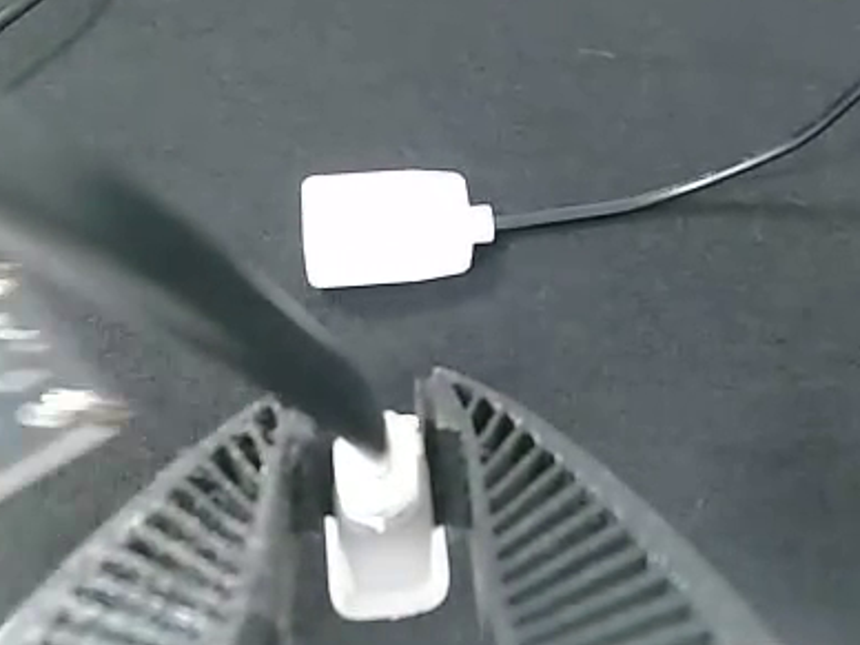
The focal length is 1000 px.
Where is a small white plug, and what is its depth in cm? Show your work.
Location: (395, 227)
Opposite edges: (302, 232), (492, 221)
Apparent size = √((492 − 302)² + (232 − 221)²) = 190 px
Actual size ≈ 5.5 cm
Distance = focal length × actual size / apparent size = 1000 × 5.5 / 190 = 28.9 cm
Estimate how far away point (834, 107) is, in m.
0.281
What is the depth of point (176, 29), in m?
0.354
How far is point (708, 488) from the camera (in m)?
0.251
